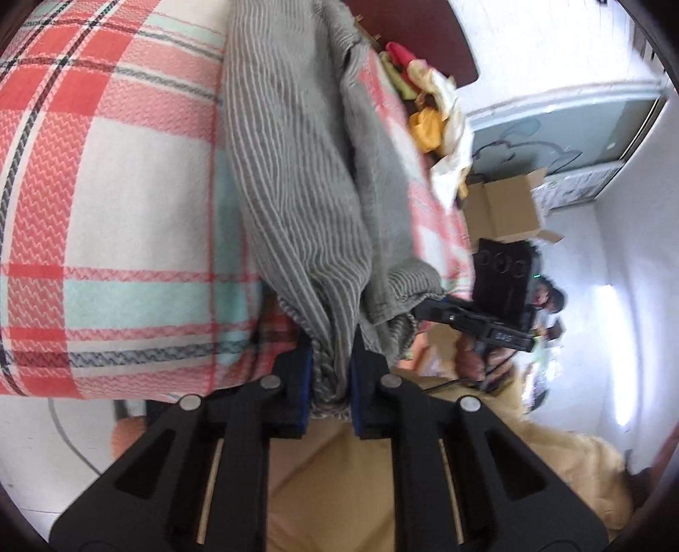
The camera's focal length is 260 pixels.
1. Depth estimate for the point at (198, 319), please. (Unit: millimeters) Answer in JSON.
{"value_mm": 110}
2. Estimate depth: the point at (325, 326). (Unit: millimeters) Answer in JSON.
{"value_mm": 106}
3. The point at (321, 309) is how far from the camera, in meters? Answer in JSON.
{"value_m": 0.107}
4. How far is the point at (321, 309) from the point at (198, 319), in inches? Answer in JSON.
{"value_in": 2.3}
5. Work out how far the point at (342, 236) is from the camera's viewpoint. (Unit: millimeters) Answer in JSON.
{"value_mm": 137}
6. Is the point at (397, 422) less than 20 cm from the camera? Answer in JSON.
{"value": true}
